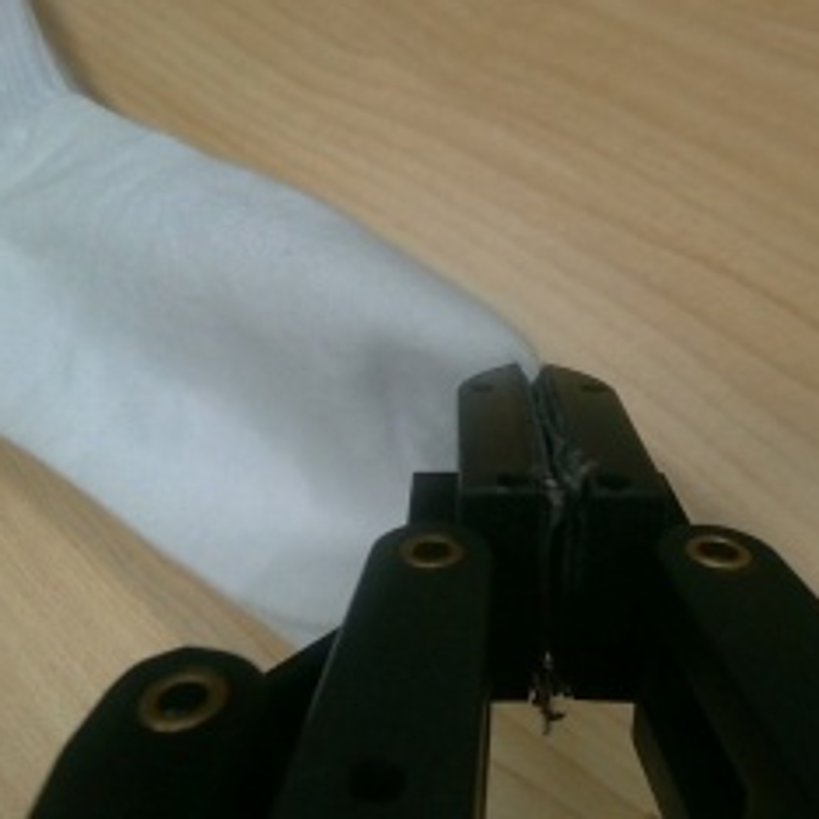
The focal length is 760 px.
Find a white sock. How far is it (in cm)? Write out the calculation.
Location: (82, 281)
Opposite edges: (4, 435), (198, 156)
Apparent size = √((198 − 4)² + (435 − 156)²) = 340 px
Physical size ≈ 8.4 cm
Depth = focal length × physical size ÷ apparent size = 760 × 8.4 ÷ 340 = 18.8 cm
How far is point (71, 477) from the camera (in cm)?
17.4
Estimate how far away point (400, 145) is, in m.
0.22
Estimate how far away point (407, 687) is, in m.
0.06
